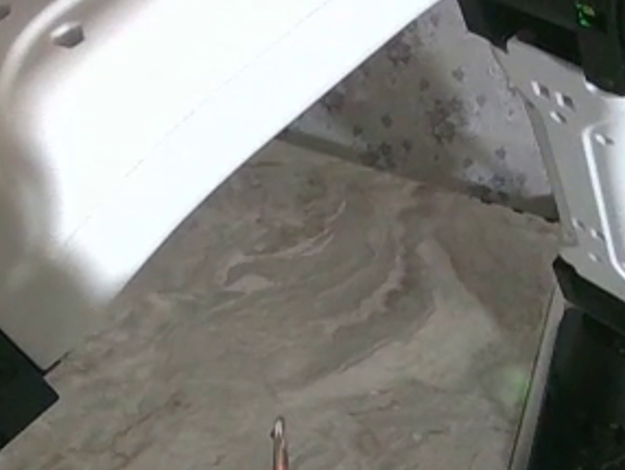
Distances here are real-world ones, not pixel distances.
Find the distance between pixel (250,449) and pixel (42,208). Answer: 14.0 inches
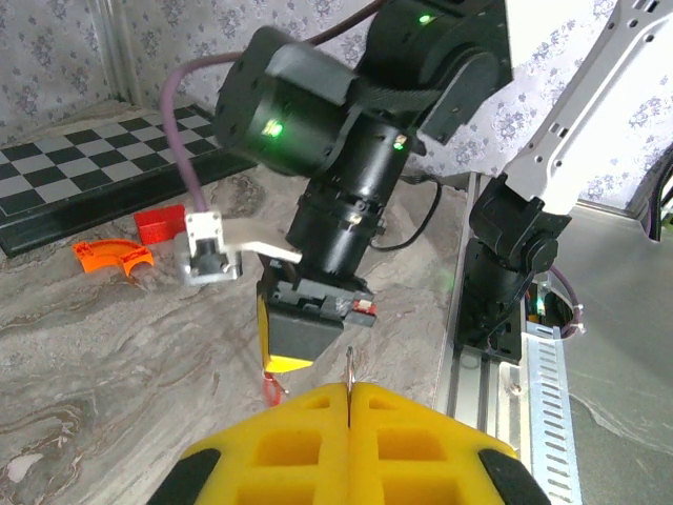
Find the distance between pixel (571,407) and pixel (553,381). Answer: 1.2 inches
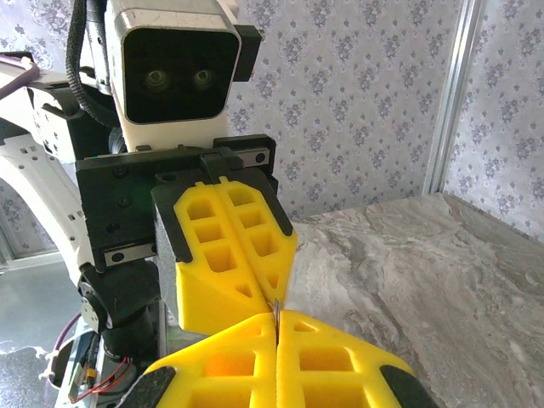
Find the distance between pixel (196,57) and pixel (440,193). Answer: 34.7 inches
